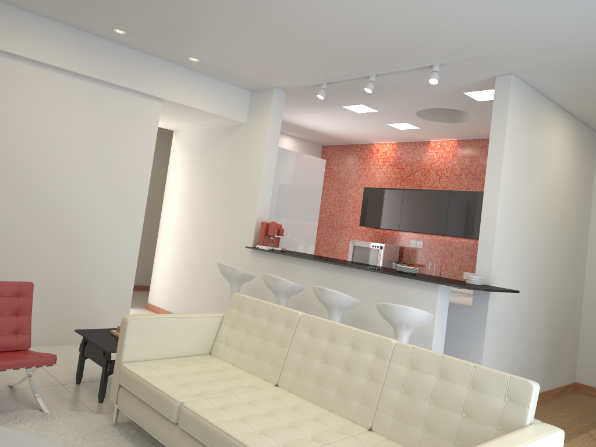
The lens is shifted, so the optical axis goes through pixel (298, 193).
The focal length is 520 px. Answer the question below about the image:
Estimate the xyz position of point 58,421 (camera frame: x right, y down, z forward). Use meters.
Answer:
(-1.60, 1.52, 3.45)

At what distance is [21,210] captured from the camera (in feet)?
16.3

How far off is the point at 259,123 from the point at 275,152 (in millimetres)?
437

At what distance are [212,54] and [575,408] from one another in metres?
5.37

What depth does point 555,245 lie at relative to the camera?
224 inches

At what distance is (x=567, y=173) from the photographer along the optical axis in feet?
19.2

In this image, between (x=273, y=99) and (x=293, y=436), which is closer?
(x=293, y=436)

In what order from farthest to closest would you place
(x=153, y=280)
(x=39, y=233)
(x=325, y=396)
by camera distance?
(x=153, y=280) → (x=39, y=233) → (x=325, y=396)

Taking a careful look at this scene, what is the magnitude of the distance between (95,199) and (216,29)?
2.23 meters

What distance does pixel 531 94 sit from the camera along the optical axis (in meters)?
5.11

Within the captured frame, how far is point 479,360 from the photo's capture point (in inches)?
183

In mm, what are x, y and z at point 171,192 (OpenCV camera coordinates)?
(-1916, -11, 7799)

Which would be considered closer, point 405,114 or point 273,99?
point 273,99

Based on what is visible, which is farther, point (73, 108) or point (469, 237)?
point (469, 237)

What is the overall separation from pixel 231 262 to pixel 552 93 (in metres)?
4.10

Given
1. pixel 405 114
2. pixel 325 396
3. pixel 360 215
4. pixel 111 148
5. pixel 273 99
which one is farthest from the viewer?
pixel 360 215

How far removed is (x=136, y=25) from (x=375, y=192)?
4839 mm

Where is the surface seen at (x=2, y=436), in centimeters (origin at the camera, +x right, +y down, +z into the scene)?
(-130, 108, 227)

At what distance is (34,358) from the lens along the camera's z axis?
11.3ft

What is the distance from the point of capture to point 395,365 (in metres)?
2.87

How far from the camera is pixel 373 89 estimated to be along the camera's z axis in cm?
594

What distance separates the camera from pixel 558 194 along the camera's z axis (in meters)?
5.69

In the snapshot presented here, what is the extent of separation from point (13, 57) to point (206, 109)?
6.95 feet
